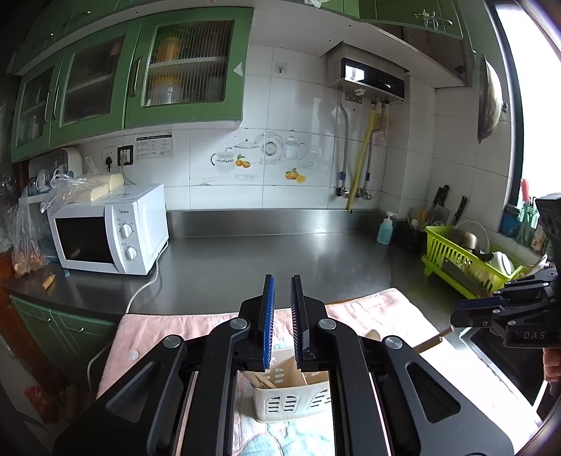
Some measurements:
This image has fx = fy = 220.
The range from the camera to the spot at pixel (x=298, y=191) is 101.5 cm.
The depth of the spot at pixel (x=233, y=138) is 85.3 cm.
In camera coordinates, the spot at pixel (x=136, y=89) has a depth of 42.6 cm.
